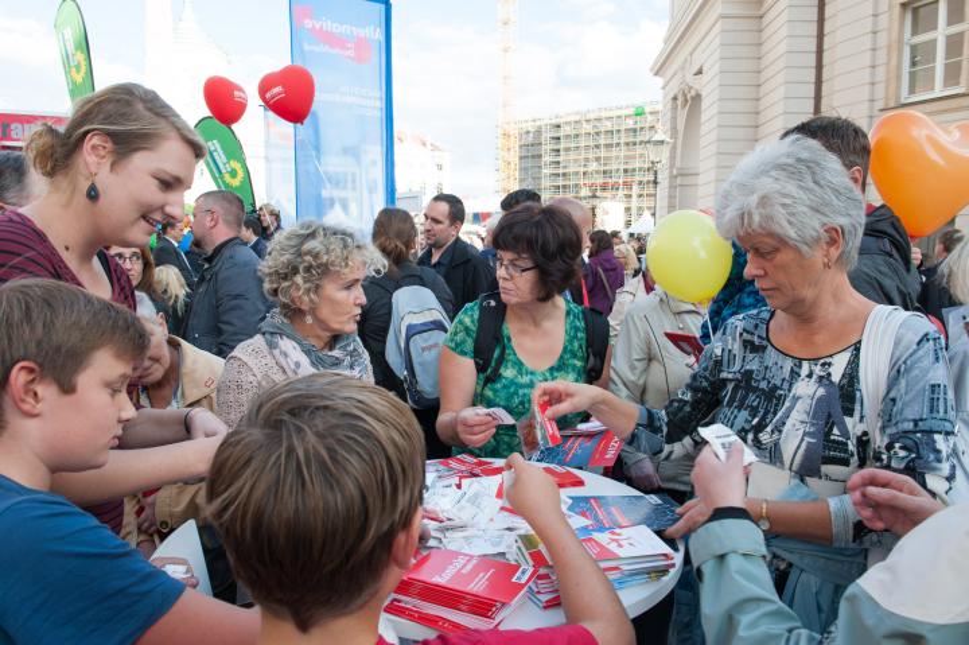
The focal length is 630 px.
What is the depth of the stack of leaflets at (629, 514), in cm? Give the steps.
Edge pixels: (567, 510), (677, 513)
Physical size ≈ 36.8 cm
Size in the image = √((677 − 567)² + (513 − 510)²) = 110 px
Depth = focal length × physical size / size in the image = 630 × 36.8 / 110 = 210.8 cm
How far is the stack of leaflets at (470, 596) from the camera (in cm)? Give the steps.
Edge pixels: (384, 611), (536, 571)
Physical size ≈ 38.2 cm
Size in the image = √((536 − 384)² + (611 − 571)²) = 157 px
Depth = focal length × physical size / size in the image = 630 × 38.2 / 157 = 153.3 cm
